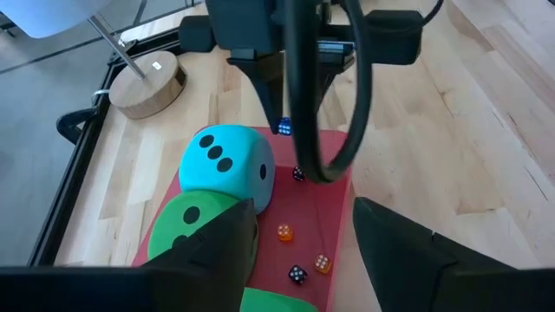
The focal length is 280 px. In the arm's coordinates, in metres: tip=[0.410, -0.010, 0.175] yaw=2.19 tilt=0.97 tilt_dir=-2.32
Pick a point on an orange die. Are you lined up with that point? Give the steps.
Orange die: at (284, 230)
Where the gripper would land, going straight down: (347, 288)
Error right in the image: about -0.058 m
Error up in the image: about 0.058 m
Image right, in the arm's axes = (cos(yaw), sin(yaw)) = (cos(2.19), sin(2.19)) = (-0.580, 0.814)
Image up, in the arm's axes = (-sin(yaw), cos(yaw)) = (-0.814, -0.580)
Move = error right * image right + error up * image up = -0.058 * (-0.580, 0.814) + 0.058 * (-0.814, -0.580) = (-0.014, -0.081) m
Target = tip + move = (0.410, -0.010) + (-0.014, -0.081) = (0.396, -0.091) m
Length of the move = sqrt((-0.014)^2 + (-0.081)^2) = 0.082 m
Lined up (within 0.02 m)? 0.082 >= 0.02, so no
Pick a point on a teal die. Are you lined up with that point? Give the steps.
Teal die: at (228, 164)
Where the gripper would land, going straight down: (347, 288)
Error right in the image: about -0.094 m
Error up in the image: about 0.104 m
Image right, in the arm's axes = (cos(yaw), sin(yaw)) = (cos(2.19), sin(2.19)) = (-0.580, 0.814)
Image up, in the arm's axes = (-sin(yaw), cos(yaw)) = (-0.814, -0.580)
Move = error right * image right + error up * image up = -0.094 * (-0.580, 0.814) + 0.104 * (-0.814, -0.580) = (-0.030, -0.137) m
Target = tip + move = (0.410, -0.010) + (-0.030, -0.137) = (0.380, -0.147) m
Length of the move = sqrt((-0.030)^2 + (-0.137)^2) = 0.140 m
Lined up (within 0.02 m)? 0.140 >= 0.02, so no
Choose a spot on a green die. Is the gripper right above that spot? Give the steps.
Green die: at (195, 206)
Where the gripper would land, going straight down: (347, 288)
Error right in the image: about -0.122 m
Error up in the image: about 0.063 m
Image right, in the arm's axes = (cos(yaw), sin(yaw)) = (cos(2.19), sin(2.19)) = (-0.580, 0.814)
Image up, in the arm's axes = (-sin(yaw), cos(yaw)) = (-0.814, -0.580)
Move = error right * image right + error up * image up = -0.122 * (-0.580, 0.814) + 0.063 * (-0.814, -0.580) = (0.019, -0.136) m
Target = tip + move = (0.410, -0.010) + (0.019, -0.136) = (0.429, -0.146) m
Length of the move = sqrt(0.019^2 + (-0.136)^2) = 0.137 m
Lined up (within 0.02 m)? 0.137 >= 0.02, so no
